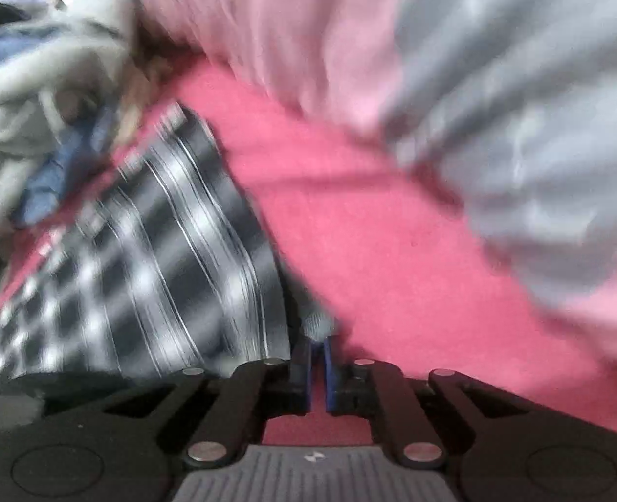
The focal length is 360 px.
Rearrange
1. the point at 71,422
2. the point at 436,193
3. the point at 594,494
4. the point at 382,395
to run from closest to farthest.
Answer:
the point at 594,494 → the point at 71,422 → the point at 382,395 → the point at 436,193

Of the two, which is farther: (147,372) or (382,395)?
(147,372)

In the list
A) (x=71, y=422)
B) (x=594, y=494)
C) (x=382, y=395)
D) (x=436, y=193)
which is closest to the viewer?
(x=594, y=494)

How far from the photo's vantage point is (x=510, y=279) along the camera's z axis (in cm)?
14.2

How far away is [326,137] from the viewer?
23.5 centimetres

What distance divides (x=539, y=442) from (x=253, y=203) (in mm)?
207

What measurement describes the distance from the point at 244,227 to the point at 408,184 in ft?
0.326

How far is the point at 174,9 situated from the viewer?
0.243 meters

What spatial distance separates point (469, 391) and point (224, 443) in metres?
0.062

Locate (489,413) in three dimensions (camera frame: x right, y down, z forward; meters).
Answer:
(0.044, 0.038, 0.073)

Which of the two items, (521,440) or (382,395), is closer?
(521,440)

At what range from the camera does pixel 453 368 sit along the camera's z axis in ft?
0.436

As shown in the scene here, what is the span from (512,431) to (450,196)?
13.9 centimetres

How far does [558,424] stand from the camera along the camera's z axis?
55 mm

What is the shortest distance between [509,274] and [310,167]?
0.136m

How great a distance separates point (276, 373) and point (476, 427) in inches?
2.39

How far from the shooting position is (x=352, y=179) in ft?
0.686

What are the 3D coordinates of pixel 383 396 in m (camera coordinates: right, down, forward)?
(0.018, 0.034, 0.080)

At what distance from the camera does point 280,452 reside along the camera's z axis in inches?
2.24

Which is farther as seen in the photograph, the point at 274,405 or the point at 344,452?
the point at 274,405

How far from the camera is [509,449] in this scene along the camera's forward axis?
0.168 ft

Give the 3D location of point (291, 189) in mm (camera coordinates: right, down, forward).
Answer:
(-10, -39, 225)

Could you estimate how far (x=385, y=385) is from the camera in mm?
88
